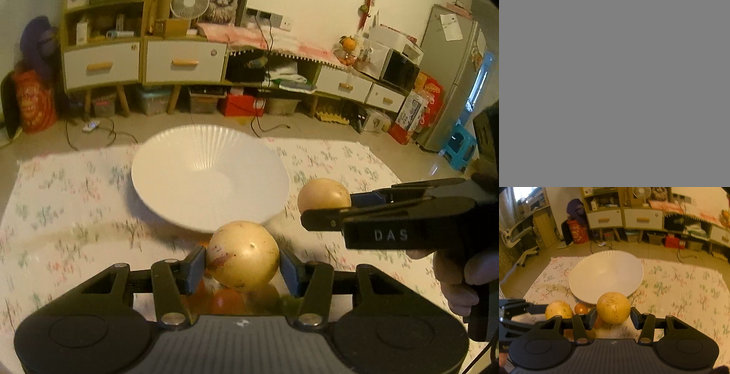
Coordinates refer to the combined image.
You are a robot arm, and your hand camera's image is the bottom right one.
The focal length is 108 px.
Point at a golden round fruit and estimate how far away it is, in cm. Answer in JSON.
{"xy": [613, 307], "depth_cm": 13.1}
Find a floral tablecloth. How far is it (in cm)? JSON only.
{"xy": [686, 287], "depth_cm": 26.0}
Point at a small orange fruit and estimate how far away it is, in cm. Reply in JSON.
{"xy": [581, 308], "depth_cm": 24.6}
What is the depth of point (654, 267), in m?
0.335
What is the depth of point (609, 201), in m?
0.898
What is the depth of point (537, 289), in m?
0.342
